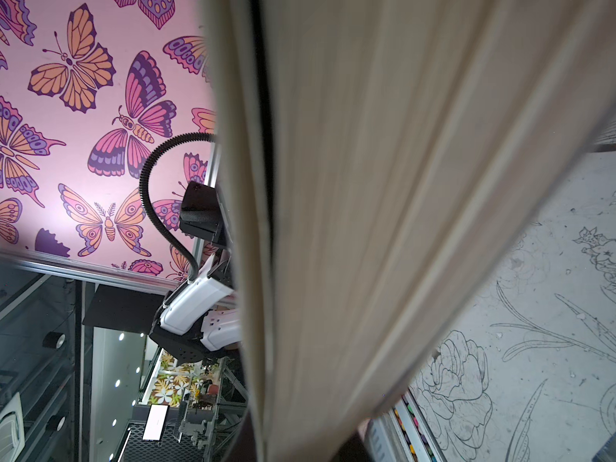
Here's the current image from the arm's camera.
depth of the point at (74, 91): 58.7 centimetres
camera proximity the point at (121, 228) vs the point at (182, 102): The point at (182, 102)
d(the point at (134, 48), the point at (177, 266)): 55.0 centimetres
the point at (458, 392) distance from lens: 32.8 centimetres
